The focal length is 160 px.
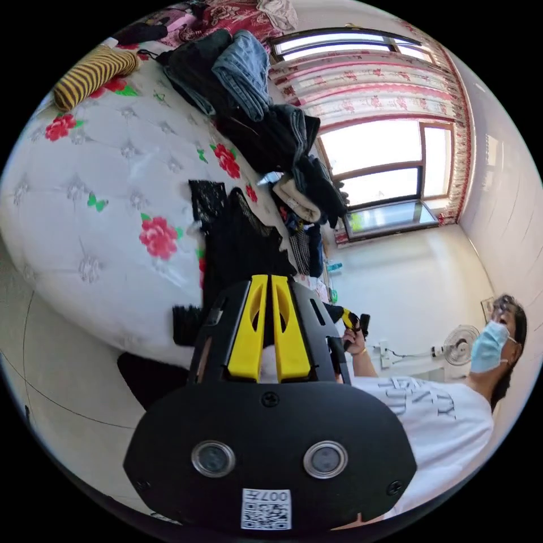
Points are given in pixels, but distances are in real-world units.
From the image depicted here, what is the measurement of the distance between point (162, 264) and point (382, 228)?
8.315 ft

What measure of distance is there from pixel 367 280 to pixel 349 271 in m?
0.29

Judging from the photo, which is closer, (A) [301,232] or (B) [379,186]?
(A) [301,232]

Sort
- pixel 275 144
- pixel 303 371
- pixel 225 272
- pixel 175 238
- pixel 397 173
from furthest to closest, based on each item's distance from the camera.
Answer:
pixel 397 173 → pixel 275 144 → pixel 225 272 → pixel 175 238 → pixel 303 371

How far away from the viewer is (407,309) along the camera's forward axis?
1.53 metres

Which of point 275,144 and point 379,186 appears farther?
point 379,186

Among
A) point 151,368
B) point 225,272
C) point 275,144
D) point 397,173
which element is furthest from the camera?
point 397,173

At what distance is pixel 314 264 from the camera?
35.54 inches

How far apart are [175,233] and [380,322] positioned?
214.8 centimetres

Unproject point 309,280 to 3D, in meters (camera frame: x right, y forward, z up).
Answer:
(0.265, 1.155, -0.025)

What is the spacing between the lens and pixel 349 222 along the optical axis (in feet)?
7.10

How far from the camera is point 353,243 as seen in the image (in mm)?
2219

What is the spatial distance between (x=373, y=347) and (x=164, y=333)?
2.06 meters

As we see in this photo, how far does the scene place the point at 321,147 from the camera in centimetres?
154.0

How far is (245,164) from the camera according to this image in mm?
580

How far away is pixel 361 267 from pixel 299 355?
2377 millimetres

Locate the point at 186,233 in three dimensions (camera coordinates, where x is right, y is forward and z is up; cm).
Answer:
(-17.8, 29.3, 8.8)

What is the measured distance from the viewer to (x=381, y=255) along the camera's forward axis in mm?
1983

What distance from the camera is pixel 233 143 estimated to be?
1.661 ft

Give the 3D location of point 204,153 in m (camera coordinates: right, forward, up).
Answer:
(-0.202, 0.358, 0.361)

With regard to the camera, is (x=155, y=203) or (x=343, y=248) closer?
(x=155, y=203)

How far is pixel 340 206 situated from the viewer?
2.314ft

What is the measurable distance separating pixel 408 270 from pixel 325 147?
76.66 inches
